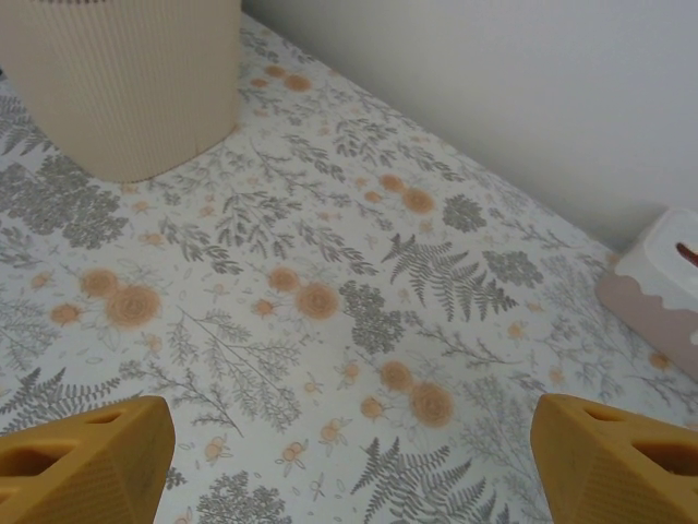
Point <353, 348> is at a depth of 41.3 centimeters.
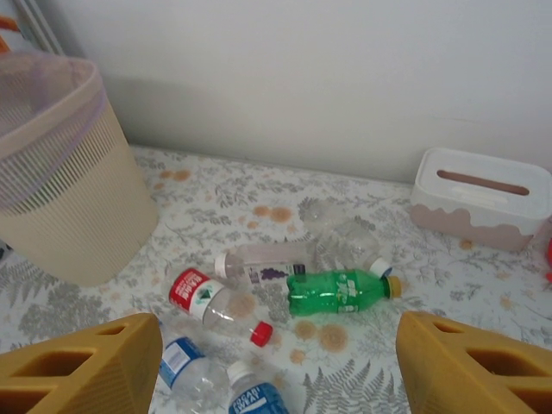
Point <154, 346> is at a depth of 9.1 centimeters.
